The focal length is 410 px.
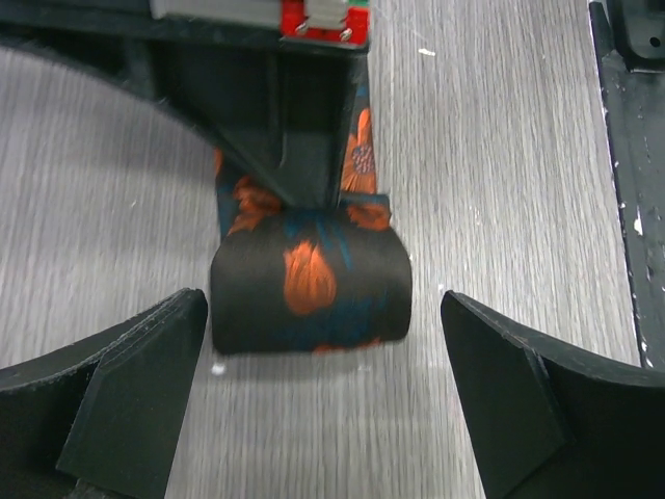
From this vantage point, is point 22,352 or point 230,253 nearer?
point 230,253

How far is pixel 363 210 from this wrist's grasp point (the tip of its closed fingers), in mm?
37

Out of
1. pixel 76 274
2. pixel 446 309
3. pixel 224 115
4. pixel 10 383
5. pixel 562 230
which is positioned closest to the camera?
pixel 10 383

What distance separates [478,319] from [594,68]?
0.620 ft

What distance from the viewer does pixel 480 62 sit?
0.704 feet

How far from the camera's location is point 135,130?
187 mm

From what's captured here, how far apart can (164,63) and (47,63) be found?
0.123 meters

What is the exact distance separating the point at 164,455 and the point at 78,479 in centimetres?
4.1

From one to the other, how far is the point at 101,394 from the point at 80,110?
0.518 ft

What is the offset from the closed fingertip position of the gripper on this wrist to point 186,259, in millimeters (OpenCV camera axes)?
(-60, -15, 26)

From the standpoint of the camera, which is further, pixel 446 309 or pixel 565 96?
pixel 565 96

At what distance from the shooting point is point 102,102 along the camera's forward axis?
18.9cm

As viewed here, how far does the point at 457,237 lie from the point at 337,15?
125mm

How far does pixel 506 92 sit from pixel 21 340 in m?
0.252

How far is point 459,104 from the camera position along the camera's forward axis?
207mm

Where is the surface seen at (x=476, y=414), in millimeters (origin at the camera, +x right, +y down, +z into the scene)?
(41, 47, 118)

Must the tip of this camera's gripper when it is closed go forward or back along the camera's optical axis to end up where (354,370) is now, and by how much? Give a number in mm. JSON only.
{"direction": "forward", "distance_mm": 23}

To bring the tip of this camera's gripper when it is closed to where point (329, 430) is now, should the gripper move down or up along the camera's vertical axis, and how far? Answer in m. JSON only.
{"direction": "down", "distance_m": 0.055}

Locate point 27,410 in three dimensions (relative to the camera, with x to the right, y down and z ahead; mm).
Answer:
(-46, 24, 61)

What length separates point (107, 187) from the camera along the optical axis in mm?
180

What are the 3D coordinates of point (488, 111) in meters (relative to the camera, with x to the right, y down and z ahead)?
(0.080, -0.072, 0.208)

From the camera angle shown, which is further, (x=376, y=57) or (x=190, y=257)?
(x=376, y=57)

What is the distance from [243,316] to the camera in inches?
5.10

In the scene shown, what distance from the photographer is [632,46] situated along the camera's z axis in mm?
216

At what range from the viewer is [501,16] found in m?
0.223

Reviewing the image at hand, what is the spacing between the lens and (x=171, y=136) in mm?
188

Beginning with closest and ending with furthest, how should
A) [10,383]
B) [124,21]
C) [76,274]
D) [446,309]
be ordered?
[10,383], [124,21], [446,309], [76,274]
